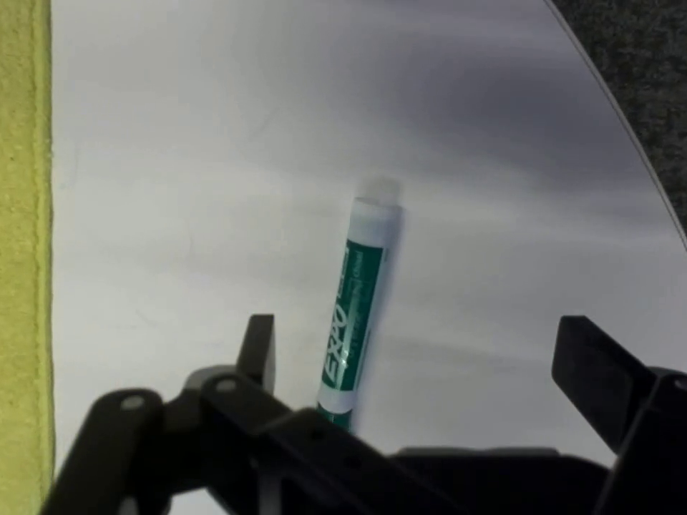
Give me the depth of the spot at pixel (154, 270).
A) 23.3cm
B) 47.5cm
A)
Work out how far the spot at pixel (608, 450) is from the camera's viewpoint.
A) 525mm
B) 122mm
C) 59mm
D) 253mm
D)
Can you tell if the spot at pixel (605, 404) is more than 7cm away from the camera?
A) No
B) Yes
B)
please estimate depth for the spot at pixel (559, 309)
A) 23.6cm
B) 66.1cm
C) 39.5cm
A)
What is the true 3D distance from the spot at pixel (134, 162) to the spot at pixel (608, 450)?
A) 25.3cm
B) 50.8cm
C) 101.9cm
A)
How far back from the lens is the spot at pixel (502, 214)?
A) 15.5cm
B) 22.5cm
B)
